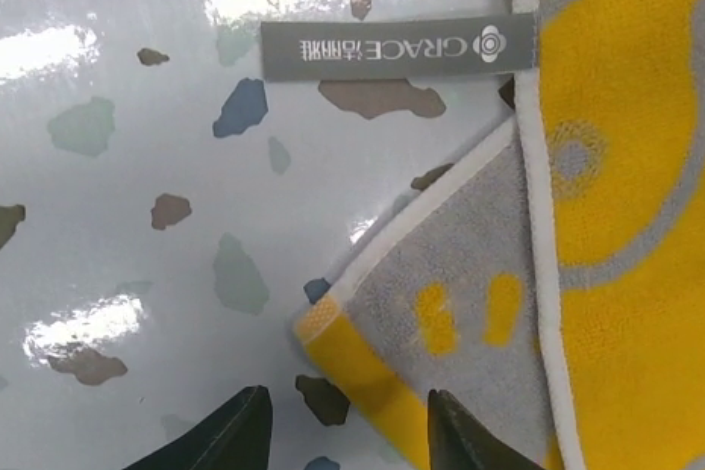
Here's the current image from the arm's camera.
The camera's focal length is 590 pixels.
Are my fingertips within 8 inches of the grey label?
(A) No
(B) Yes
(B)

